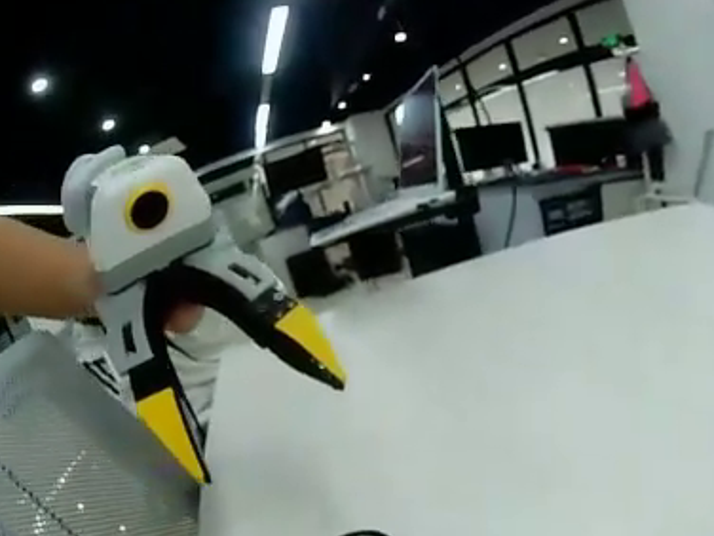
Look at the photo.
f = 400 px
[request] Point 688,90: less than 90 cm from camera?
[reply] Nope
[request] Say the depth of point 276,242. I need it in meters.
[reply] About 3.411 m
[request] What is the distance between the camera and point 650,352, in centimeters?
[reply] About 25.3 cm
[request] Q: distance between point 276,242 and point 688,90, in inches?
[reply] About 122.6 in
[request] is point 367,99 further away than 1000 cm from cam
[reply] Nope
